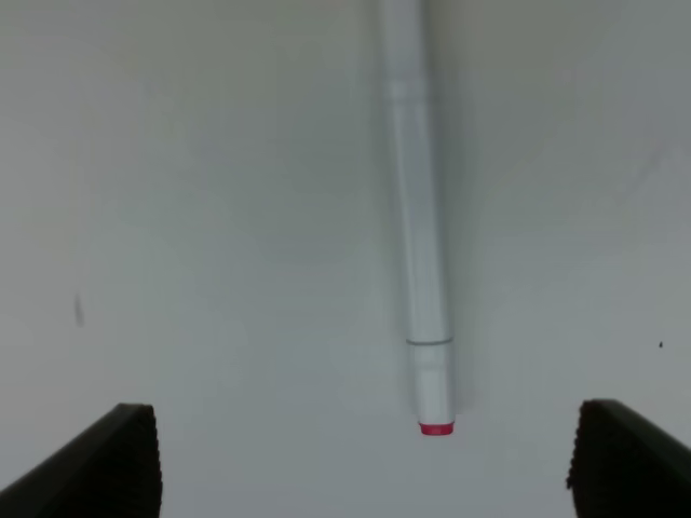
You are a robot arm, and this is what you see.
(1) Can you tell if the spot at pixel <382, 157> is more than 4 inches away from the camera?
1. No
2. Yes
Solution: 2.
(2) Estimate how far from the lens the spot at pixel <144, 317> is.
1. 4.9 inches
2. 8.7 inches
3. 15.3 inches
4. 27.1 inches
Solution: 2.
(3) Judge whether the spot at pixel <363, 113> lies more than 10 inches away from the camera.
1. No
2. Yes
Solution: 1.
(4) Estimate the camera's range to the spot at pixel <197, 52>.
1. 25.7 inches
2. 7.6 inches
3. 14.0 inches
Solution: 2.
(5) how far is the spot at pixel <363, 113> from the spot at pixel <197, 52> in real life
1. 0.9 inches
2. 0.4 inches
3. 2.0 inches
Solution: 3.
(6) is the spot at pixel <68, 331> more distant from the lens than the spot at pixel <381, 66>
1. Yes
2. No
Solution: 1.
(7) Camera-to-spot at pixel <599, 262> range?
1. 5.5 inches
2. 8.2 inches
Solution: 2.
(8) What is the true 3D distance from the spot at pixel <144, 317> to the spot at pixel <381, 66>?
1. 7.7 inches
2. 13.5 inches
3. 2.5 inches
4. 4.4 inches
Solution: 4.
